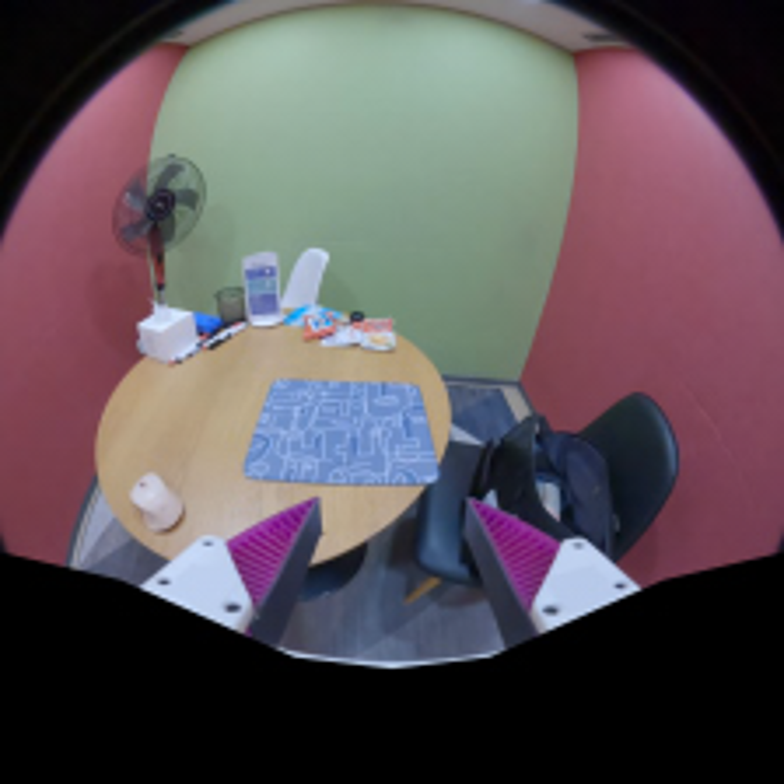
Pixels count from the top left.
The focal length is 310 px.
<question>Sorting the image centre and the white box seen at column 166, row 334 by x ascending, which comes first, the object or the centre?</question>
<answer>The object.</answer>
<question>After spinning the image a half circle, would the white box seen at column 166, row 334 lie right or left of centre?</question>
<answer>Right.</answer>
